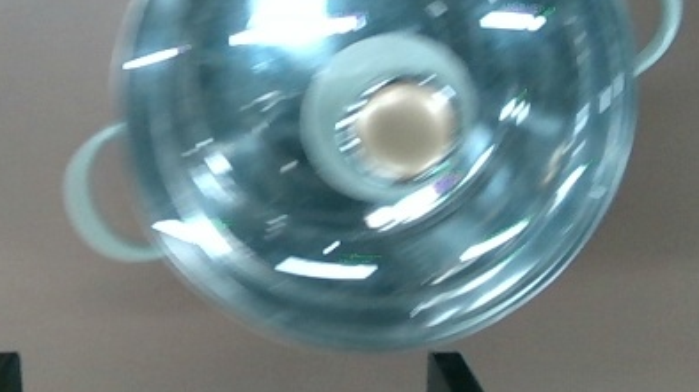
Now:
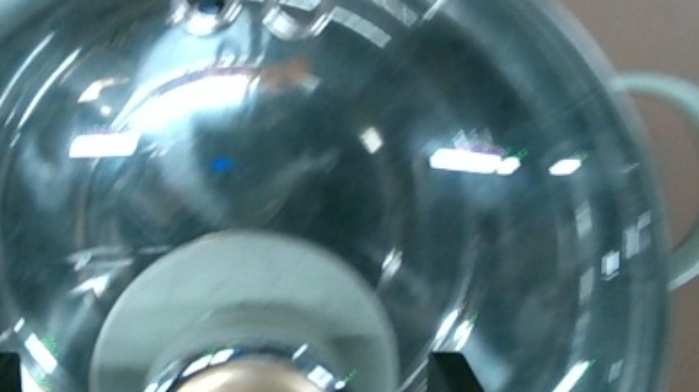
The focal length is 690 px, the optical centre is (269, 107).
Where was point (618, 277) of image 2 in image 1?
[606, 63]
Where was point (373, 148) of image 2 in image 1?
[441, 10]
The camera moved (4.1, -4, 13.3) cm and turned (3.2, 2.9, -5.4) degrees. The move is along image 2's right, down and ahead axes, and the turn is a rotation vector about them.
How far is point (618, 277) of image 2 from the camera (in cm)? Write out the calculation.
Match in image 1: (606, 63)
Lens distortion: small
Corrected for the turn = (606, 63) rotated by (-3.2, -2.9, 5.4) degrees = (564, 132)
Parallax in y = 132 - 277 = -145 px
Pixels from centre = 132 - 107 = 25 px
Depth = (focal length * move down - pixels from centre * move ahead) / parallax = (690 * (-4) - 25 * 13.3) / (-145) = (-2760 - 332.5) / (-145) = -3092.5 / (-145) = 21.3 cm
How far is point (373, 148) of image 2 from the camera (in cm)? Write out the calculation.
Match in image 1: (441, 10)
Lens distortion: small
Corrected for the turn = (441, 10) rotated by (-3.2, -2.9, 5.4) degrees = (410, 65)
Parallax in y = 65 - 148 = -83 px
Pixels from centre = 65 - 107 = -42 px
Depth = (focal length * move down - pixels from centre * move ahead) / parallax = (690 * (-4) - (-42) * 13.3) / (-83) = (-2760 - (-558.6)) / (-83) = -2201.4 / (-83) = 26.5 cm
